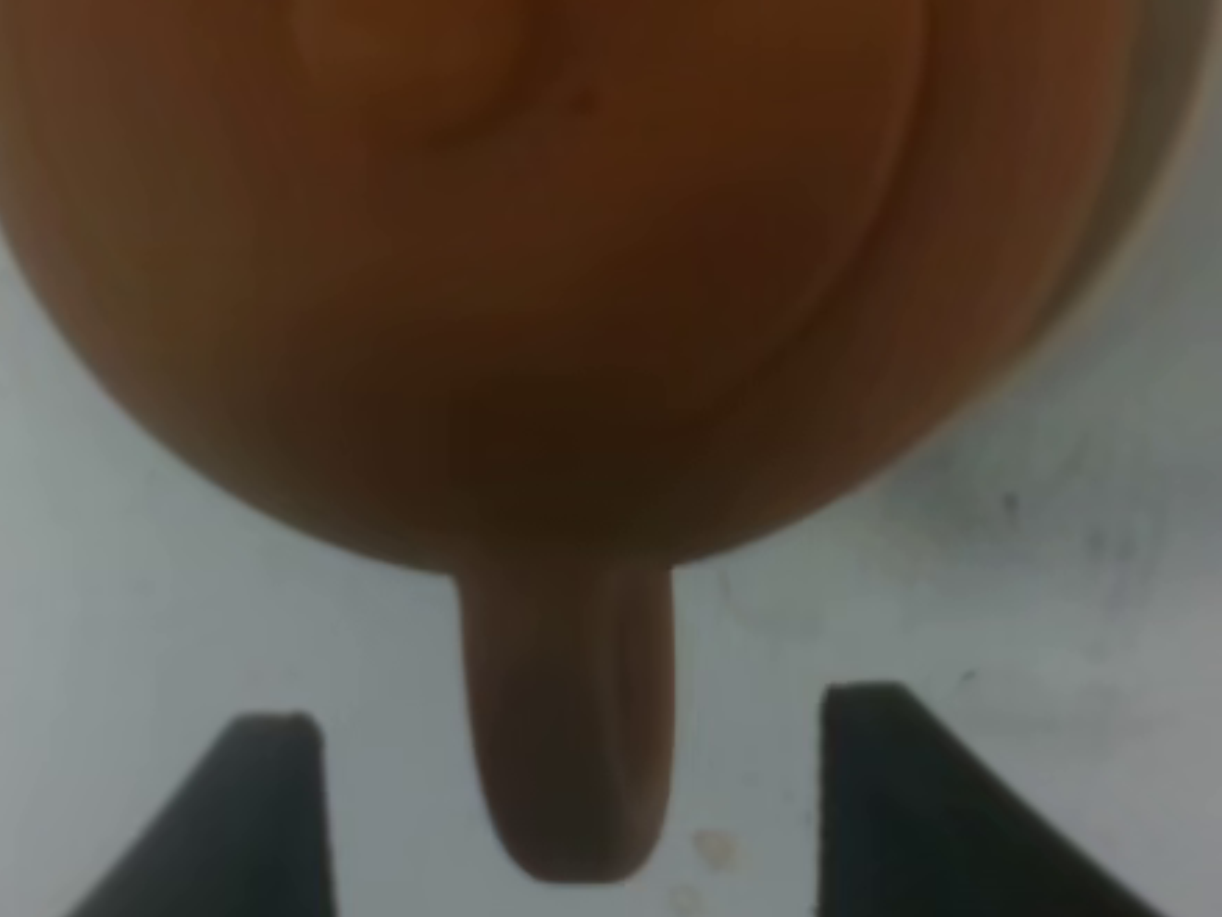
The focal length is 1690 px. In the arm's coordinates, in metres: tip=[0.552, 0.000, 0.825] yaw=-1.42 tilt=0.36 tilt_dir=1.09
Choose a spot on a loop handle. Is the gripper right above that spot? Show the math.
Loop handle: at (573, 723)
Where the gripper would land: (553, 735)
Offset right in the image: about 0.002 m
Offset up in the image: about 0.001 m
Image right, in the arm's axes = (cos(yaw), sin(yaw)) = (cos(-1.42), sin(-1.42)) = (0.150, -0.989)
Image up, in the arm's axes = (-sin(yaw), cos(yaw)) = (0.989, 0.150)
Move = offset right * image right + offset up * image up = 0.002 * (0.150, -0.989) + 0.001 * (0.989, 0.150) = (0.001, -0.002) m
Goal = tip + move = (0.552, 0.000) + (0.001, -0.002) = (0.553, -0.002) m
Distance to move = sqrt(0.001^2 + (-0.002)^2) = 0.002 m
Lined up (within 0.02 m)? 0.002 < 0.02, so yes
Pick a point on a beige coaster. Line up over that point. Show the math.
Beige coaster: at (1178, 45)
Where the gripper would land: (553, 735)
Offset right in the image: about 0.045 m
Offset up in the image: about 0.050 m
Image right, in the arm's axes = (cos(yaw), sin(yaw)) = (cos(-1.42), sin(-1.42)) = (0.150, -0.989)
Image up, in the arm's axes = (-sin(yaw), cos(yaw)) = (0.989, 0.150)
Move = offset right * image right + offset up * image up = 0.045 * (0.150, -0.989) + 0.050 * (0.989, 0.150) = (0.056, -0.037) m
Goal = tip + move = (0.552, 0.000) + (0.056, -0.037) = (0.608, -0.037) m
Distance to move = sqrt(0.056^2 + (-0.037)^2) = 0.067 m
Lined up before moving (within 0.02 m)? 0.067 >= 0.02, so no
